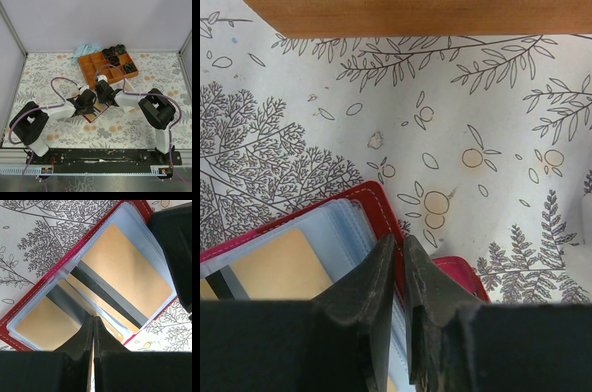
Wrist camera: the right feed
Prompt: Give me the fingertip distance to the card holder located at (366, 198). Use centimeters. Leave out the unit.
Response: 2.3

